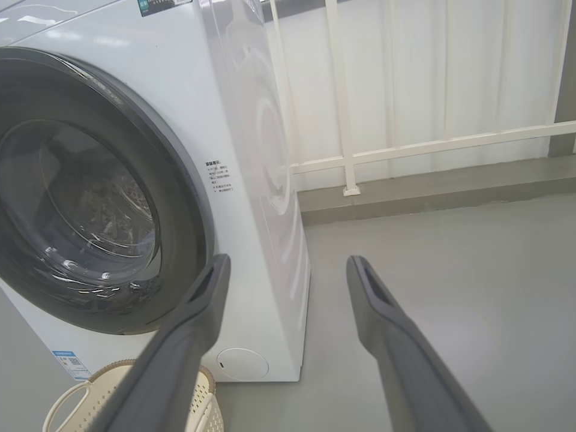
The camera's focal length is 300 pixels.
farther from camera: the spot at pixel <28, 335> or the spot at pixel <321, 38>?
=> When the spot at pixel <28, 335> and the spot at pixel <321, 38> are compared by camera distance, the farther is the spot at pixel <321, 38>.
Of the spot at pixel <395, 44> and the spot at pixel <196, 229>, which has the smaller depth?
=> Of the spot at pixel <395, 44> and the spot at pixel <196, 229>, the camera is closer to the spot at pixel <196, 229>.
i need the depth for the spot at pixel <18, 149>
Measure in cm. Round it.
=> The distance from the camera to the spot at pixel <18, 149> comes out to 47 cm.
